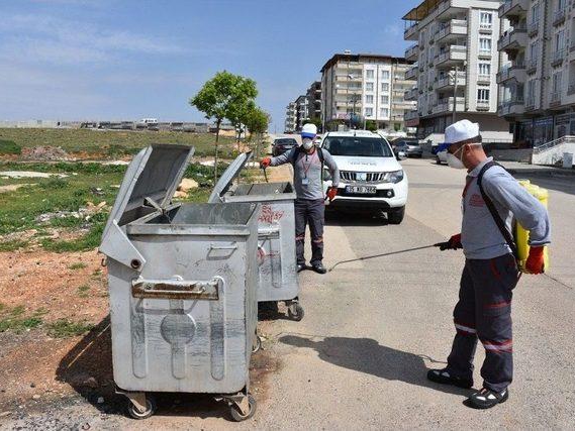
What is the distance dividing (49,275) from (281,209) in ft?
11.6

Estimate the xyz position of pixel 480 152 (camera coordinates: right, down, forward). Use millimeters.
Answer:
(1228, -399, 3761)

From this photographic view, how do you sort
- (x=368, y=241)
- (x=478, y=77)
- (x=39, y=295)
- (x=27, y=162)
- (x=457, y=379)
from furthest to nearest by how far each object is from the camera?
1. (x=478, y=77)
2. (x=27, y=162)
3. (x=368, y=241)
4. (x=39, y=295)
5. (x=457, y=379)

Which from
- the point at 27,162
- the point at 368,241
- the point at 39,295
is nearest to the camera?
the point at 39,295

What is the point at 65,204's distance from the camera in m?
14.0

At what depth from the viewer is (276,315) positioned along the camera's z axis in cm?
566

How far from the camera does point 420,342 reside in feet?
16.4

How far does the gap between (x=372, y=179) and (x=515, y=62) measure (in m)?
52.9

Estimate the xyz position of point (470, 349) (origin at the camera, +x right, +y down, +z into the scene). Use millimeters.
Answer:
(1260, 926, 4071)

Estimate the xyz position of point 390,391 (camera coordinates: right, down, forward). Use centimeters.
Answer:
(70, 119, 402)

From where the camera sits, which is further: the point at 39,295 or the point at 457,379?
the point at 39,295

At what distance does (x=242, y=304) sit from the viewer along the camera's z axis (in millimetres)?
3462

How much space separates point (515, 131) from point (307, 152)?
56576 millimetres

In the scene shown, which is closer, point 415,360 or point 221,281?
point 221,281

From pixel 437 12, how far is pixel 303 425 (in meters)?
77.4

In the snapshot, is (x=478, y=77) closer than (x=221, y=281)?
No

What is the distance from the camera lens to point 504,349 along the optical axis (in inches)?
148

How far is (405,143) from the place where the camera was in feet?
172

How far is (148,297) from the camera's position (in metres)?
3.45

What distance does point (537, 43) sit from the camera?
51.7 m

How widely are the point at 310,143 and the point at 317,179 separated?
447mm

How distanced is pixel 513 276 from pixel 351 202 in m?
7.71

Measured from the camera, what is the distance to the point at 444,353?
4747 mm
